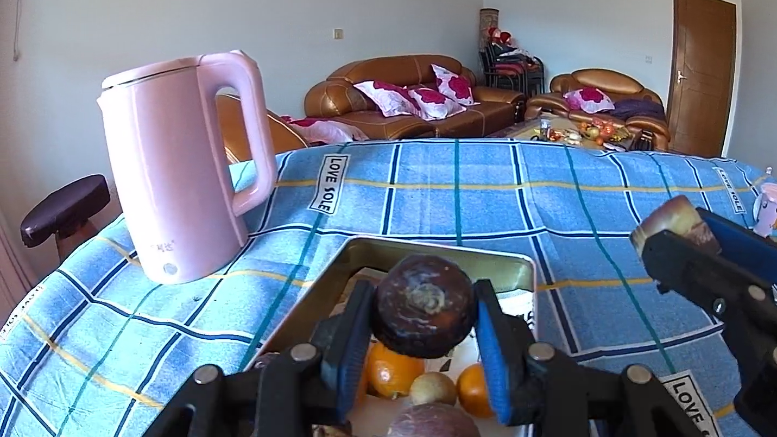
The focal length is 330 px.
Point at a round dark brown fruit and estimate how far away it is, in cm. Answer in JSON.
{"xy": [424, 310], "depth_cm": 10.2}
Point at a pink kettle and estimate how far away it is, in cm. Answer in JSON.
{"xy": [182, 204], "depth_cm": 25.5}
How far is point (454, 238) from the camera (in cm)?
33.9
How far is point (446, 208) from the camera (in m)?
0.37
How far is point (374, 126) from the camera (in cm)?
196.8
